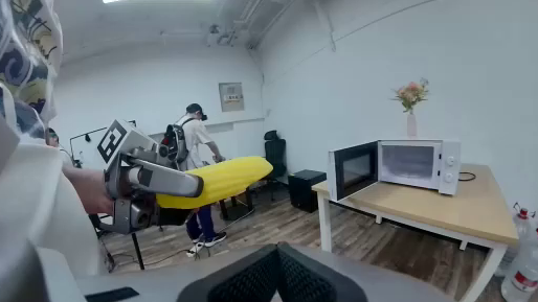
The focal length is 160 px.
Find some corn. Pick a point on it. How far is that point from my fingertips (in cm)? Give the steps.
Where the fingertips would meet: at (268, 240), depth: about 10.7 cm
Corn: at (209, 180), depth: about 17.1 cm
Ahead = object depth - fingertip depth = 17.1 - 10.7 = 6.4 cm
Right of the fingertips: about -7.1 cm
Down from the fingertips: about -3.7 cm
Distance = sqrt(ahead^2 + right^2 + down^2) = sqrt(6.4^2 + (-7.1)^2 + (-3.7)^2) = 10.2 cm
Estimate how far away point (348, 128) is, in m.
1.695
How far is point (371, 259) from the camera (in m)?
1.090
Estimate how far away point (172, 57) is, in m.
1.971
